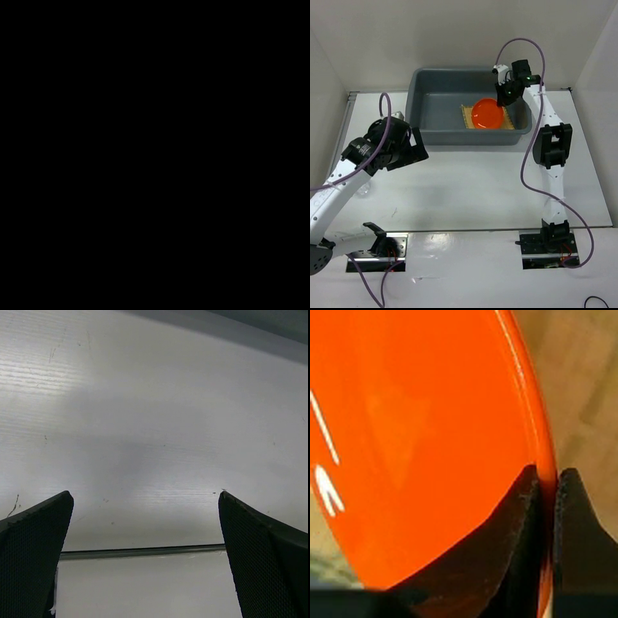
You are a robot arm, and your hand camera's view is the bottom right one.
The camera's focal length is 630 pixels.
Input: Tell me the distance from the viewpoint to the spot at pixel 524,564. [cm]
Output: about 9.0 centimetres
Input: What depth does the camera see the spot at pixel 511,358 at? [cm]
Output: about 12.8 centimetres
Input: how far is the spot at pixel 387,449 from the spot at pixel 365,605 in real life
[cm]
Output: about 17.8 centimetres
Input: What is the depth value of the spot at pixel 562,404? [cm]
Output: about 24.6 centimetres
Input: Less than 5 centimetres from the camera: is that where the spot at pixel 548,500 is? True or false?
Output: false
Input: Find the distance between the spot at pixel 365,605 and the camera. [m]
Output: about 0.036 metres
